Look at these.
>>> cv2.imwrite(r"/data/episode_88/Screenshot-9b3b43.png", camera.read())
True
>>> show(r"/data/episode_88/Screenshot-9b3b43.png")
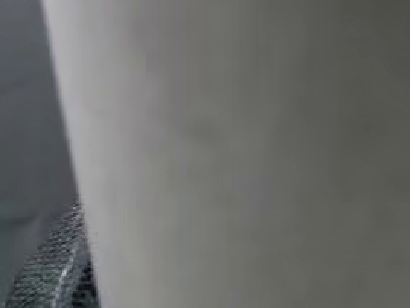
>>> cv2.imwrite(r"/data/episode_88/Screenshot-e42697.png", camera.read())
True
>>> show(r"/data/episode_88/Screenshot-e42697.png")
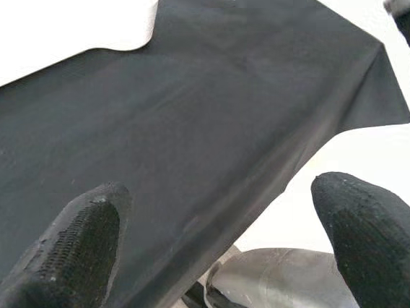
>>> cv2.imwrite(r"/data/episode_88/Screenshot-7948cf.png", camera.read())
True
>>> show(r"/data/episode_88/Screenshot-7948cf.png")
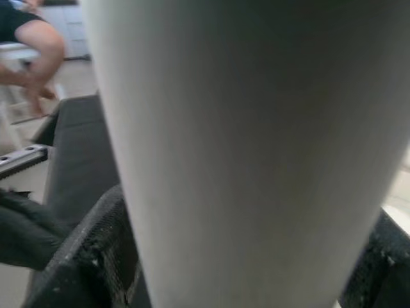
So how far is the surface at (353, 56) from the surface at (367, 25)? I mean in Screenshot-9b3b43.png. 0.2cm
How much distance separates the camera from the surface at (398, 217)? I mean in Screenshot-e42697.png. 6.9cm
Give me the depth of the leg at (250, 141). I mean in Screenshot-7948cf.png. 4.8cm
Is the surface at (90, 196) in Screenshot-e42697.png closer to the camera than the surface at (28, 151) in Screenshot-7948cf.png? yes
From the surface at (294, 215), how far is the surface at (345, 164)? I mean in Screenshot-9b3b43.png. 0.6cm
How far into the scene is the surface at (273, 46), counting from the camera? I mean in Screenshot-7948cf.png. 3.9cm
